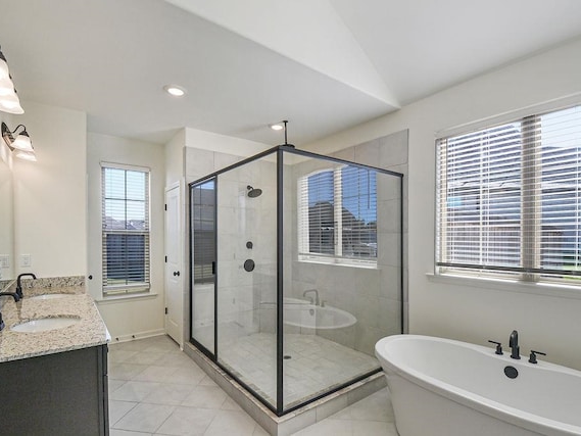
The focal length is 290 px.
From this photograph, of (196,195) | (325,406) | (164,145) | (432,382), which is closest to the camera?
(432,382)

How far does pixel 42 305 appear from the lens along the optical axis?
2202mm

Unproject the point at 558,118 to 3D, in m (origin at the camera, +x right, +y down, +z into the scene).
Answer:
(1.85, -0.69, 2.07)

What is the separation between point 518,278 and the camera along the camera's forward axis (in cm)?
223

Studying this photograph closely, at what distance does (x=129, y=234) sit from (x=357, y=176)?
305 centimetres

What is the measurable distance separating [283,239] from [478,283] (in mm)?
1603

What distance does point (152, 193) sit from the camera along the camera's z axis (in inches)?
161

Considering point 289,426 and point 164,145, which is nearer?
point 289,426

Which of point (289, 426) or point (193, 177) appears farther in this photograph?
point (193, 177)

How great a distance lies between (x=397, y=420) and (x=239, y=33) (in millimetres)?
2767

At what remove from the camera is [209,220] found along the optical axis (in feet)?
10.9

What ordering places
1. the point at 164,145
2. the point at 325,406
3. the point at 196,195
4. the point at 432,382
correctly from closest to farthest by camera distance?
the point at 432,382, the point at 325,406, the point at 196,195, the point at 164,145

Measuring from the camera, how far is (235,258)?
3106 millimetres

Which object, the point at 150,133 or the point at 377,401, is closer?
the point at 377,401

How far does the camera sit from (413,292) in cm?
285

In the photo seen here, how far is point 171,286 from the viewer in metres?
3.90

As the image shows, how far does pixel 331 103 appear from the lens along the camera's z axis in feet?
9.23

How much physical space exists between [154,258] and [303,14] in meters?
3.44

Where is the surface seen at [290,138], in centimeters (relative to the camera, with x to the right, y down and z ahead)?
(0, -106, 394)

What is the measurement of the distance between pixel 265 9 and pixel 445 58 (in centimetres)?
145

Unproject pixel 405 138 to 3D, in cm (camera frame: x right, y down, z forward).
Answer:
(115, -79, 295)

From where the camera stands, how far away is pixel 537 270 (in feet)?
6.92

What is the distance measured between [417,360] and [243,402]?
145 cm
